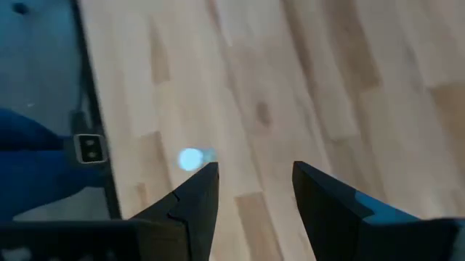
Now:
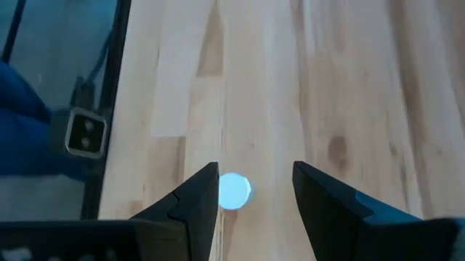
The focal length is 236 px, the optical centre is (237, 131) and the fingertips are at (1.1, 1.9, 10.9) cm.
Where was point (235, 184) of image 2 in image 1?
[191, 156]
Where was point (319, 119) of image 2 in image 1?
[245, 93]
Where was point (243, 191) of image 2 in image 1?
[197, 158]
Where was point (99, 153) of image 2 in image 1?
[103, 159]
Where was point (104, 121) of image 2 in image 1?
[98, 135]
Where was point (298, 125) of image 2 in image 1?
[232, 102]
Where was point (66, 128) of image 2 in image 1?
[75, 149]
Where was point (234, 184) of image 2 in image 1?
[190, 156]
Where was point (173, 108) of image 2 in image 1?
[144, 112]
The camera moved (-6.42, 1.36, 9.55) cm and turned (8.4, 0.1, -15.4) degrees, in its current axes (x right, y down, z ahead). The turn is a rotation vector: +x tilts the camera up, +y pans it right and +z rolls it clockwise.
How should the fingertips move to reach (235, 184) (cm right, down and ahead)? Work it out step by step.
In image 1: (191, 156)
Lens distortion: small
Without the rotation = (191, 156) rotated by (-8.4, -0.1, 15.4) degrees = (180, 178)
Parallax in x = 180 - 235 = -55 px
Pixels from centre = 180 - 237 = -57 px
Depth = (focal length * move right - pixels from centre * move ahead) / parallax = (236 * (-6.42) - (-57) * 9.55) / (-55) = (-1515.12 - (-544.35)) / (-55) = -970.77 / (-55) = 17.7 cm
Right of the camera = (x - centre x) * depth / focal length = (235 - 237) * 17.7 / 236 = -0.1 cm
Down from the camera = (y - centre y) * depth / focal length = (184 - 131) * 17.7 / 236 = 4.0 cm
Offset = (right, down, depth) - fingertips = (-0.1, 4.0, 17.7) - (1.1, 1.9, 10.9) = (-1.2, 2.1, 6.8) cm
If I closed now, would that point be between the fingertips? no
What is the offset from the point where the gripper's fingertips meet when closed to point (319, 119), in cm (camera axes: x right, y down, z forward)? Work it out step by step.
In image 1: (245, 93)
Lens distortion: small
Without the rotation = (245, 93) rotated by (-8.4, -0.1, 15.4) degrees = (250, 131)
Parallax in x = 250 - 319 = -69 px
Pixels from centre = 250 - 237 = 13 px
Depth = (focal length * move right - pixels from centre * move ahead) / parallax = (236 * (-6.42) - 13 * 9.55) / (-69) = (-1515.12 - 124.15) / (-69) = -1639.27 / (-69) = 23.8 cm
Right of the camera = (x - centre x) * depth / focal length = (319 - 237) * 23.8 / 236 = 8.3 cm
Down from the camera = (y - centre y) * depth / focal length = (119 - 131) * 23.8 / 236 = -1.2 cm
Offset = (right, down, depth) - fingertips = (8.3, -1.2, 23.8) - (1.1, 1.9, 10.9) = (7.2, -3.1, 12.9) cm
If I closed now, would that point be between the fingertips? no
